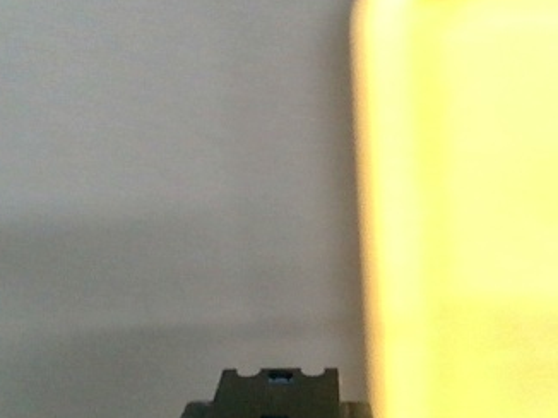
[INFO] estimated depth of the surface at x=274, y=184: 283 millimeters
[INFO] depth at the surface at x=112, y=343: 302 millimeters
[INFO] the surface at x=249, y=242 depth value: 289 millimeters
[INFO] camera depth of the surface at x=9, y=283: 296 millimeters
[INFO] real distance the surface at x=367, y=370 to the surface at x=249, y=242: 81 millimeters
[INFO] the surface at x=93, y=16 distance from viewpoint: 269 millimeters
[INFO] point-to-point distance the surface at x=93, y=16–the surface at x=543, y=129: 190 millimeters
